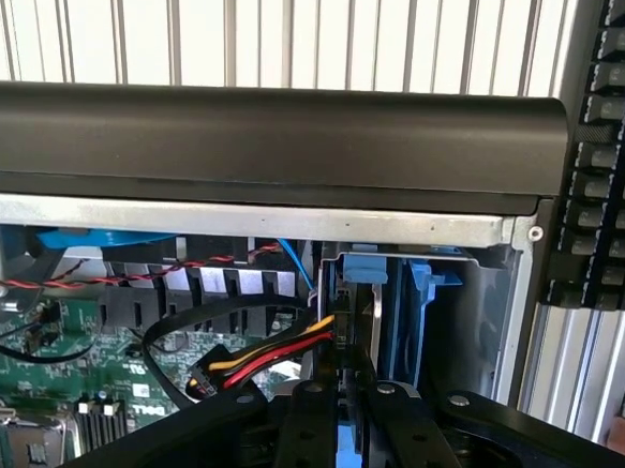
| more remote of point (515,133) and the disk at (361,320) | the disk at (361,320) |
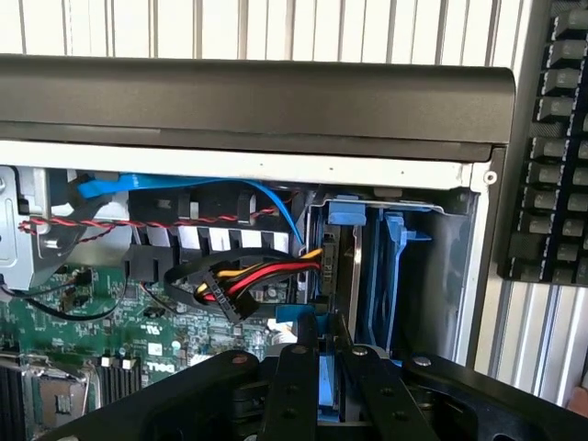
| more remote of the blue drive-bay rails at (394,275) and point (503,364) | point (503,364) |
